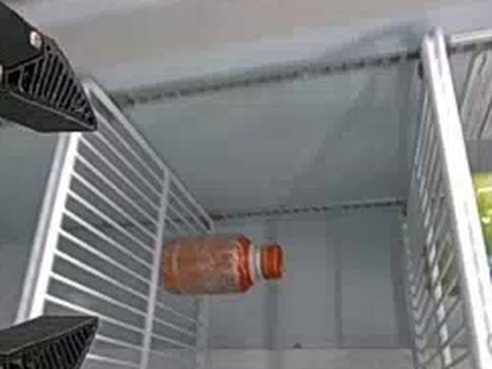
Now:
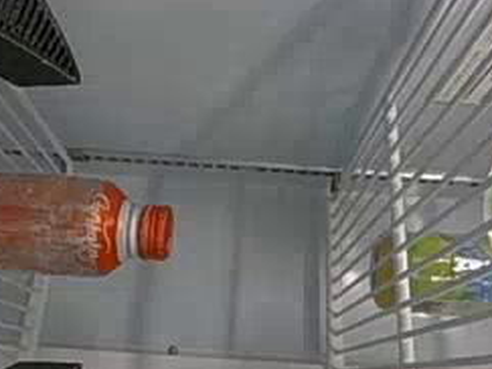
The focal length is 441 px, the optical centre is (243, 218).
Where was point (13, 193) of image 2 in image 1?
[188, 249]
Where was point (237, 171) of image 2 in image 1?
[329, 211]
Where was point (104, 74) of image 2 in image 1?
[228, 166]
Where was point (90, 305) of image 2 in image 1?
[236, 319]
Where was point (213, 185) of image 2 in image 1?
[313, 223]
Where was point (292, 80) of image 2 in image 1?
[348, 148]
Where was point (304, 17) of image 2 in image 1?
[342, 116]
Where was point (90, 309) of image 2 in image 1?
[237, 321]
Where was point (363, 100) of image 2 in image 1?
[402, 151]
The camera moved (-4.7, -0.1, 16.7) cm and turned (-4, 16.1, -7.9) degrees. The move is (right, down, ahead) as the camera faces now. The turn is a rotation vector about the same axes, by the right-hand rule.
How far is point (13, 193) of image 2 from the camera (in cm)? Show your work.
Match in image 1: (188, 249)
Lens distortion: small
With the camera's turn undone = (188, 249) rotated by (4, -16.1, 7.9) degrees = (53, 202)
Shift in x = 53 - 13 = 40 px
Pixels from centre = 53 - 243 = -190 px
Depth = (focal length * move right - pixels from centre * move ahead) / shift = (441 * (-4.7) - (-190) * 16.7) / 40 = (-2072.7 - (-3173)) / 40 = 1100.3 / 40 = 27.5 cm
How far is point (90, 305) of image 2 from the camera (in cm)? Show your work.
Match in image 1: (236, 319)
Lens distortion: small
With the camera's turn undone = (236, 319) rotated by (4, -16.1, 7.9) degrees = (97, 280)
Shift in y = 280 - 305 = -25 px
Pixels from centre = 280 - 218 = 62 px
Depth = (focal length * move down - pixels from centre * move ahead) / shift = (441 * (-0.1) - 62 * 16.7) / (-25) = (-44.1 - 1035.4) / (-25) = -1079.5 / (-25) = 43.2 cm
